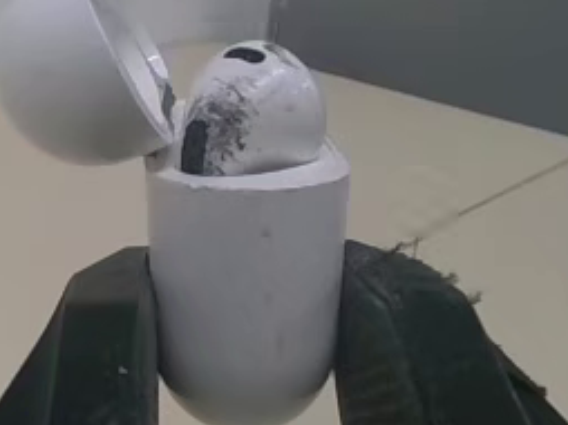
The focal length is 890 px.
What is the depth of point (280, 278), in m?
0.080
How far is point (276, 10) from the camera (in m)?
1.000
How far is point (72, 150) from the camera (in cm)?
8.4
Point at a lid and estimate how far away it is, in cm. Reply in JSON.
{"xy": [79, 77], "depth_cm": 7.9}
